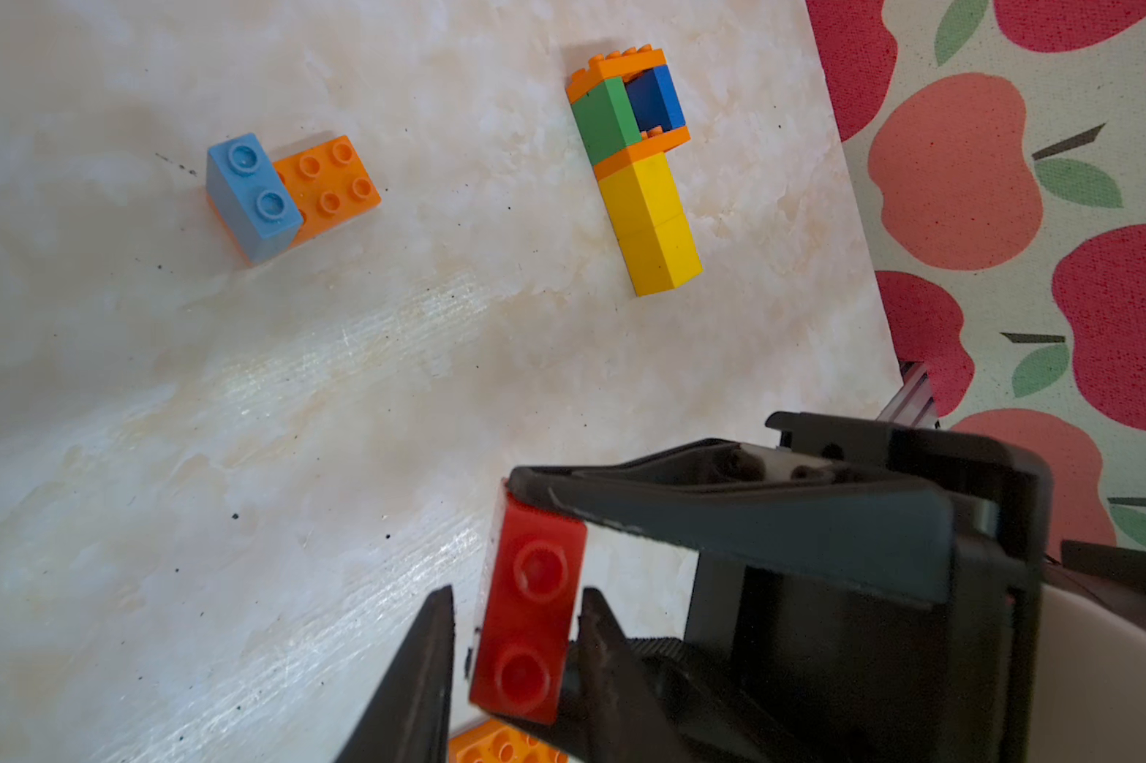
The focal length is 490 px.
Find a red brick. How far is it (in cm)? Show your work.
Location: (530, 625)
Edge pixels: (487, 603), (572, 618)
Size in pixels = √((572 − 487)² + (618 − 603)²) = 86 px
Physical size ≈ 1.5 cm
Depth = focal length × physical size / size in pixels = 490 × 1.5 / 86 = 8.5 cm
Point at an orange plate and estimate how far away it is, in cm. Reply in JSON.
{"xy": [329, 185], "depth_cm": 21.7}
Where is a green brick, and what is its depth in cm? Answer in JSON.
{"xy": [606, 120], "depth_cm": 29.9}
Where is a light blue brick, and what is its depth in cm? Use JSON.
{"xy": [253, 196], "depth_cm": 16.6}
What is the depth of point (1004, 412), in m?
0.544
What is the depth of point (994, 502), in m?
0.092
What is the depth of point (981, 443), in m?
0.093
